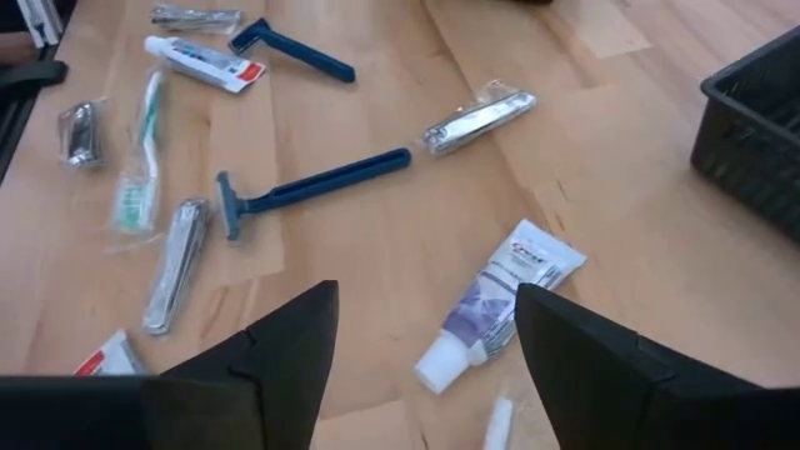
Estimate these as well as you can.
### After the white toothpaste tube at (195, 60) and the soft toothpaste tube at (534, 260) trade places, the white toothpaste tube at (195, 60) ends up on which side of where it started in the image, right or left?
[A] right
[B] left
A

### After turning the image a quarter turn counterclockwise, would the soft toothpaste tube at (534, 260) sit above or below the white toothpaste tube at (195, 60)?
[A] below
[B] above
B

